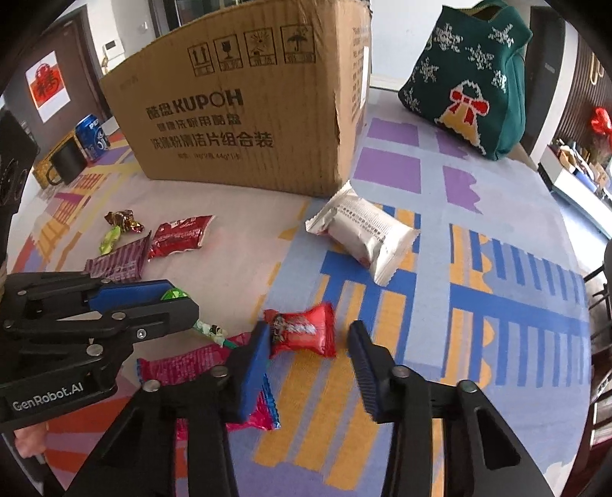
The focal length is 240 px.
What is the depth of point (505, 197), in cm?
18.0
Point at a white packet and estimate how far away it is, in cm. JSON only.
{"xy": [363, 235], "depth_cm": 13.3}
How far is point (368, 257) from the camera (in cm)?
13.6
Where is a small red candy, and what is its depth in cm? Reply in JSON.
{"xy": [302, 335], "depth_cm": 11.3}
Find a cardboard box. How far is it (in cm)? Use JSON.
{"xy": [245, 107], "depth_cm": 12.3}
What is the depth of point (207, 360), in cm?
10.8
